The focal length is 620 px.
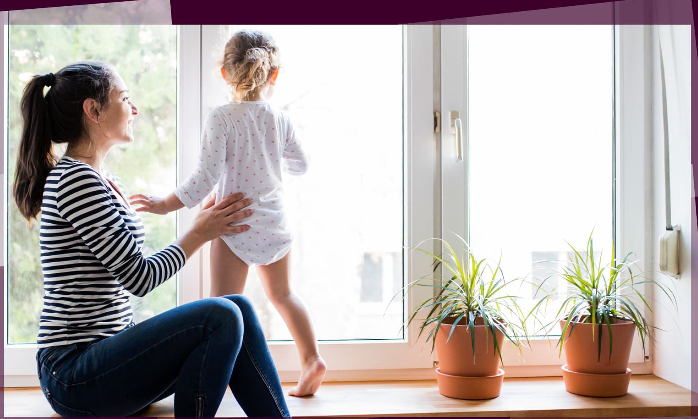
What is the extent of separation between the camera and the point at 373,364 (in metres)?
2.02

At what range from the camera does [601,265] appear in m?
2.16

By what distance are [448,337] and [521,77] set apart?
930mm

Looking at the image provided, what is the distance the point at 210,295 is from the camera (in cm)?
184

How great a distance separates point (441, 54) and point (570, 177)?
24.2 inches

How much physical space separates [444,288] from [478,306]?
0.36ft

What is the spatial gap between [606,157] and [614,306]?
1.76ft

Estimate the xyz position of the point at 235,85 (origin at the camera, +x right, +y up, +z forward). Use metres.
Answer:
(-0.34, 0.37, 1.85)

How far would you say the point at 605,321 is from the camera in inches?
72.9

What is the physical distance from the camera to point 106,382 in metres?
1.41

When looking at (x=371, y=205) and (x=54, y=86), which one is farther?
(x=371, y=205)

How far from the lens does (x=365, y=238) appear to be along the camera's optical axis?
2065mm

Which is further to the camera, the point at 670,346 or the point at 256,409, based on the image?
the point at 670,346

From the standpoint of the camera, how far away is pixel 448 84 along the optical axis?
2.04 m

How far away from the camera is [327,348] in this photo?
201cm

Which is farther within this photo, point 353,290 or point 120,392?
point 353,290

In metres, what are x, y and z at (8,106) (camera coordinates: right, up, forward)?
(-1.07, 0.32, 1.94)

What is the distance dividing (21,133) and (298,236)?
2.84ft

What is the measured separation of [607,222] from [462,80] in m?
0.70

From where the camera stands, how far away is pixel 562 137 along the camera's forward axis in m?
2.14

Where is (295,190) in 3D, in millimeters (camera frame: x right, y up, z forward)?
(-178, 63, 2043)
